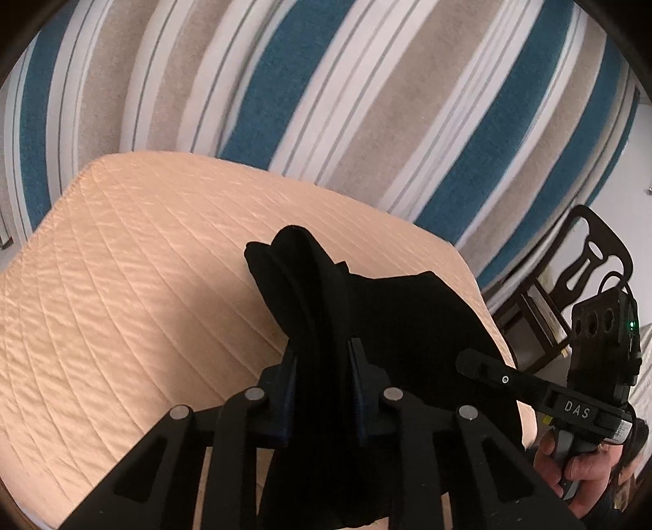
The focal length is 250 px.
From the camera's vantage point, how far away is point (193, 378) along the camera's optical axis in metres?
0.15

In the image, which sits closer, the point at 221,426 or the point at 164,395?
the point at 221,426

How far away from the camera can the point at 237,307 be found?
0.21 metres

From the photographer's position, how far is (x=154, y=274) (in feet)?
0.62

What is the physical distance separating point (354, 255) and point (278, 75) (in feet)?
1.21

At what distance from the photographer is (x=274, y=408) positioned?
0.241 ft

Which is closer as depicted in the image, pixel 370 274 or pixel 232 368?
pixel 232 368

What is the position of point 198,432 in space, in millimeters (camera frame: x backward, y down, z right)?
(-61, 50, -40)

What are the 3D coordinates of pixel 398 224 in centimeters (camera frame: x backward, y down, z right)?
(-51.0, -11.3, 16.1)

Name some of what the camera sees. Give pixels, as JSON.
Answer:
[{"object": "dark wooden chair", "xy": [587, 269]}]

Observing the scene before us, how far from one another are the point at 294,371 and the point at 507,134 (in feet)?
2.27

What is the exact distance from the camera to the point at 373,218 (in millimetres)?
470

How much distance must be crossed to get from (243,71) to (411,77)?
33.9 centimetres

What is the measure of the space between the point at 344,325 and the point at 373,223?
354 millimetres

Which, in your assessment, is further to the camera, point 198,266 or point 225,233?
point 225,233

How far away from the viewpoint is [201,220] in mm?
264

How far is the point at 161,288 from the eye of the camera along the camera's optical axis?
0.18 meters

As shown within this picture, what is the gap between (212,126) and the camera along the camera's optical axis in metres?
0.39
